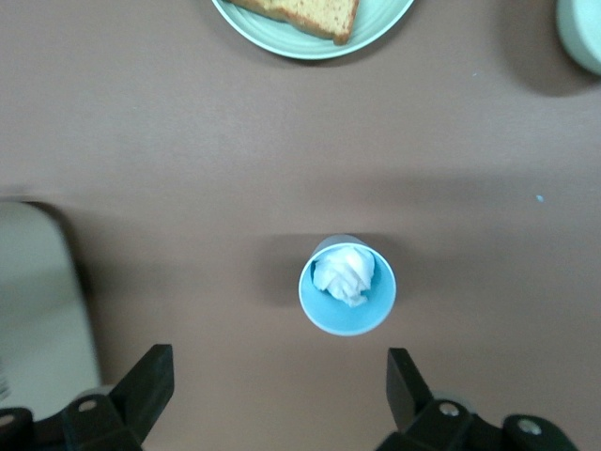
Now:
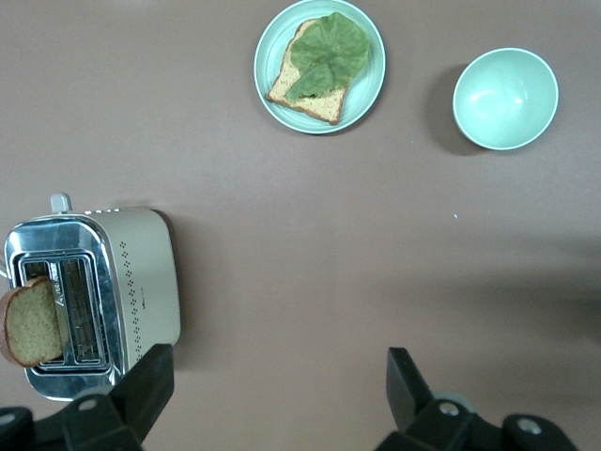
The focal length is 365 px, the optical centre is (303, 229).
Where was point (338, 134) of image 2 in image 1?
[348, 62]
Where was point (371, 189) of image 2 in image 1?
[404, 157]
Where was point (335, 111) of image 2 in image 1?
[346, 16]
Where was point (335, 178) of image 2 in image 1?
[345, 140]
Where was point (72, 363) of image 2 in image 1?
out of view
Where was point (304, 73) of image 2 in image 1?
out of view
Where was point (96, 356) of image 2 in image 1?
out of view
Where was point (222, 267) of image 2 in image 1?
[161, 291]
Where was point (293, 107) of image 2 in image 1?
[269, 11]
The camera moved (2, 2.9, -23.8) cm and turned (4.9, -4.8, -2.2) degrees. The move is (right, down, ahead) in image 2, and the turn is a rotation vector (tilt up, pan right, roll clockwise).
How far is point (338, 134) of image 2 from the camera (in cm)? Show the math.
Match in image 1: (348, 62)
Lens distortion: small
Corrected for the turn = (348, 62) rotated by (-4.9, 4.8, 2.2) degrees = (383, 99)
Parallax in x = 383 - 338 = 45 px
Pixels from centre = 383 - 303 = 80 px
Depth = (focal length × move right - pixels from centre × move ahead) / parallax = (365 × 2 - 80 × (-23.8)) / 45 = (730 - (-1904)) / 45 = 2634 / 45 = 58.5 cm
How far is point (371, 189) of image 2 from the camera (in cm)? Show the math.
Match in image 1: (404, 157)
Lens distortion: small
Corrected for the turn = (404, 157) rotated by (-4.9, 4.8, 2.2) degrees = (438, 192)
Parallax in x = 438 - 371 = 67 px
Pixels from centre = 438 - 303 = 135 px
Depth = (focal length × move right - pixels from centre × move ahead) / parallax = (365 × 2 - 135 × (-23.8)) / 67 = (730 - (-3213)) / 67 = 3943 / 67 = 58.9 cm
